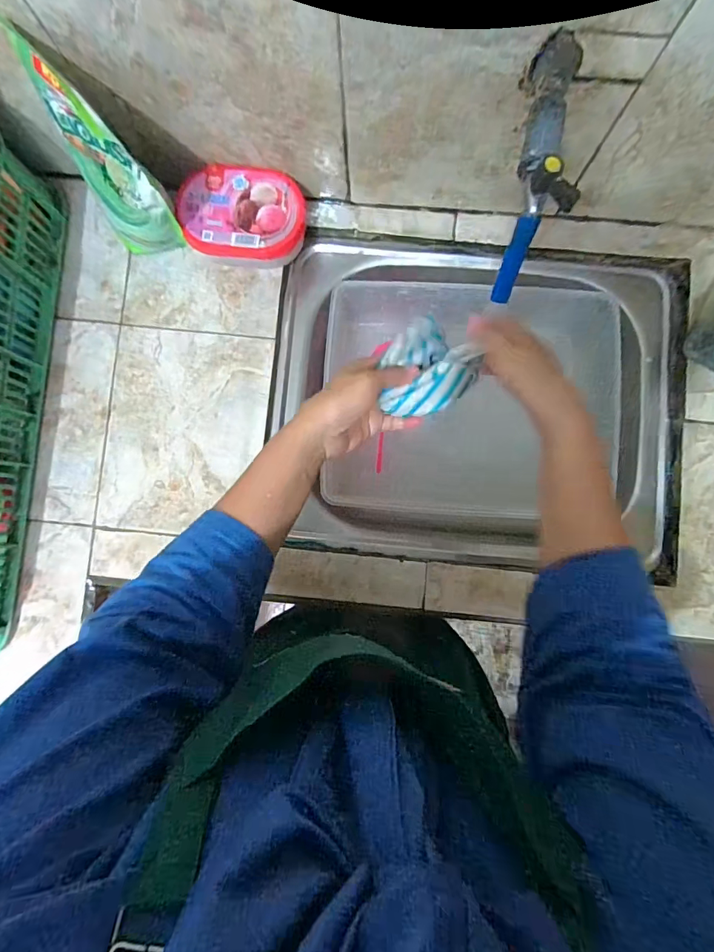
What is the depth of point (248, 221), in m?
0.502
